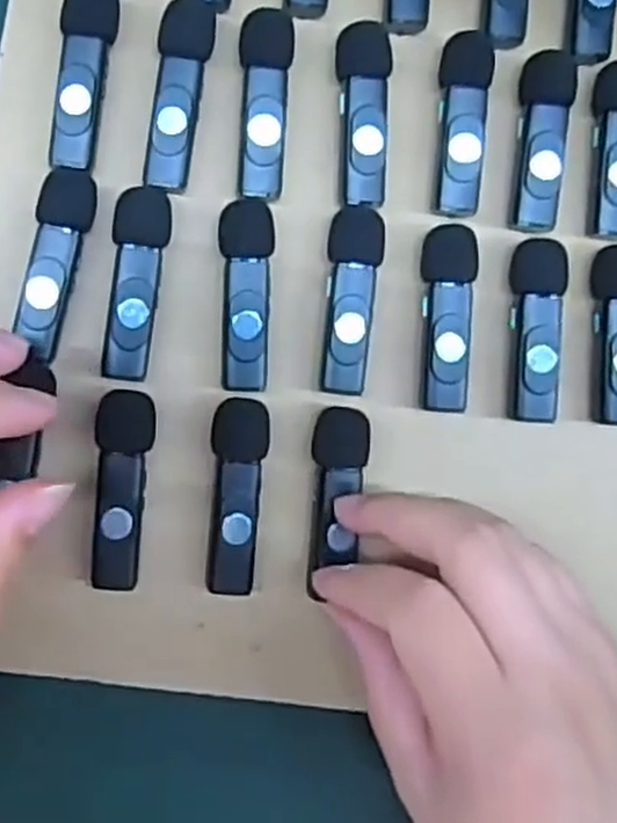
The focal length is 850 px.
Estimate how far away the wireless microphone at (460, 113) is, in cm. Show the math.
Opposite edges: (468, 31), (461, 218)
Real size across the line of sight: about 6.7 cm
Size in the image = sqrt((468 - 461)^2 + (218 - 31)^2) = 187 px
Distance from the camera = focal length * real size / size in the image = 850 * 6.7 / 187 = 30.5 cm
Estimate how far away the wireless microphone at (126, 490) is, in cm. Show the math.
Opposite edges: (126, 389), (121, 591)
Real size across the line of sight: about 6.8 cm
Size in the image = sqrt((126 - 121)^2 + (591 - 389)^2) = 202 px
Distance from the camera = focal length * real size / size in the image = 850 * 6.8 / 202 = 28.6 cm
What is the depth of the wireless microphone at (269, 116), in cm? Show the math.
Opposite edges: (266, 7), (266, 200)
Real size across the line of sight: about 6.7 cm
Size in the image = 200 - 7 = 193 px
Distance from the camera = focal length * real size / size in the image = 850 * 6.7 / 193 = 29.5 cm
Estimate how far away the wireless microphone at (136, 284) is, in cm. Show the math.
Opposite edges: (145, 186), (130, 381)
Real size across the line of sight: about 6.6 cm
Size in the image = sqrt((145 - 130)^2 + (381 - 186)^2) = 196 px
Distance from the camera = focal length * real size / size in the image = 850 * 6.6 / 196 = 28.6 cm
